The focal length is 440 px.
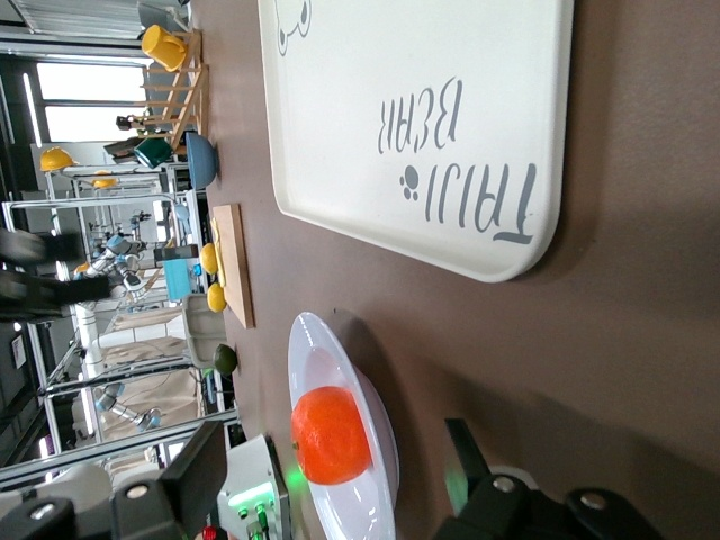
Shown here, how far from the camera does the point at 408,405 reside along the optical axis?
288 mm

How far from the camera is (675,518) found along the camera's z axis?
0.435 ft

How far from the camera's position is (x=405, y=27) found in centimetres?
22.5

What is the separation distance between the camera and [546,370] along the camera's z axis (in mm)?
173

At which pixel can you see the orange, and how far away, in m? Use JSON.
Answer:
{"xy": [330, 435], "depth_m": 0.317}

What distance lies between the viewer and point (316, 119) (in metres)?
0.361

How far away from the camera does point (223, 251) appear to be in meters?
1.009

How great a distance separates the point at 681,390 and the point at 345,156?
0.248 meters

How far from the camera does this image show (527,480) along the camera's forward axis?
0.190m

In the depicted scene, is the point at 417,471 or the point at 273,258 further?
the point at 273,258

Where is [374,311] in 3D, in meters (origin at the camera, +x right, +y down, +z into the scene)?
(0.008, 0.029, 0.319)

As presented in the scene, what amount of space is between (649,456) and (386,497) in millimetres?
163

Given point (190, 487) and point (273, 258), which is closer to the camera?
point (190, 487)

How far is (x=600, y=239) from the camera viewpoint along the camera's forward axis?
143 millimetres

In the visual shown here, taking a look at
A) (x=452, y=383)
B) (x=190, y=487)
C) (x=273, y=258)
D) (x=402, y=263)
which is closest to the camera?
(x=190, y=487)

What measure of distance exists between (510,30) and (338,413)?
263 millimetres

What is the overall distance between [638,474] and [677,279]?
2.64 inches

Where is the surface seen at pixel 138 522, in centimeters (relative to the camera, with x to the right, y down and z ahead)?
(-4.9, 5.5, 9.5)

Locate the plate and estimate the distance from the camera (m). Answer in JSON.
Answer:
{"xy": [307, 343], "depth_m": 0.387}
